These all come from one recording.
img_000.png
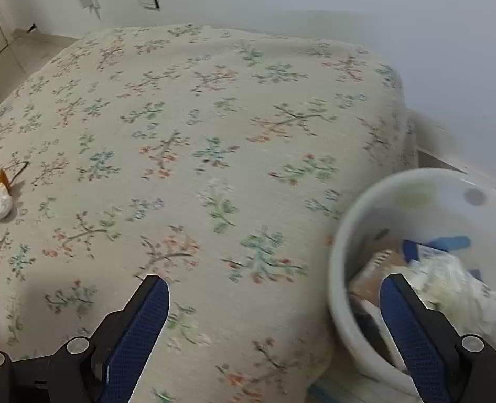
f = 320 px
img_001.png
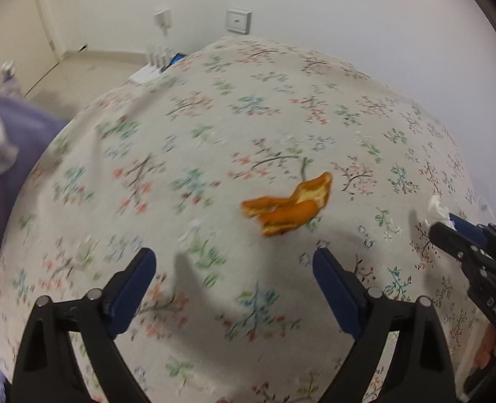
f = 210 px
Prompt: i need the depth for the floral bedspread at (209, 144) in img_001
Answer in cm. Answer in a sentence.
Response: Along the camera's viewing axis, the floral bedspread at (209, 144) in img_001 is 18.7 cm out.

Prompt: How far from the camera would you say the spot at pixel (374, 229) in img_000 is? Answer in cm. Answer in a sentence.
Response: In camera coordinates, the spot at pixel (374, 229) in img_000 has a depth of 27.3 cm.

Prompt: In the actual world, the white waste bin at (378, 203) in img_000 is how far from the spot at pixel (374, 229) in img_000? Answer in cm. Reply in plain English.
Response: Straight-line distance, the white waste bin at (378, 203) in img_000 to the spot at pixel (374, 229) in img_000: 3.9 cm.

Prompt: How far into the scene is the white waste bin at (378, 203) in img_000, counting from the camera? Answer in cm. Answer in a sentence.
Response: The white waste bin at (378, 203) in img_000 is at a depth of 24.4 cm.

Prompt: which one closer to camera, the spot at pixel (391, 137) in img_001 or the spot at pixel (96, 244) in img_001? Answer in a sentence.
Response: Comparing the spot at pixel (391, 137) in img_001 and the spot at pixel (96, 244) in img_001, the smaller distance from the camera belongs to the spot at pixel (96, 244) in img_001.

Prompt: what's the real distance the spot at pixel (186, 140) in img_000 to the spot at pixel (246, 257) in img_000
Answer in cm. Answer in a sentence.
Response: The distance separating the spot at pixel (186, 140) in img_000 and the spot at pixel (246, 257) in img_000 is roughly 13.5 cm.

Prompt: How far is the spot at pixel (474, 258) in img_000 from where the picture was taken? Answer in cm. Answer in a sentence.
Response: The spot at pixel (474, 258) in img_000 has a depth from the camera of 27.3 cm.

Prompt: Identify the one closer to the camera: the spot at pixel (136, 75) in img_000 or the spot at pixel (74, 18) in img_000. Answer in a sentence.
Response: Of the spot at pixel (136, 75) in img_000 and the spot at pixel (74, 18) in img_000, the camera is closer to the spot at pixel (136, 75) in img_000.

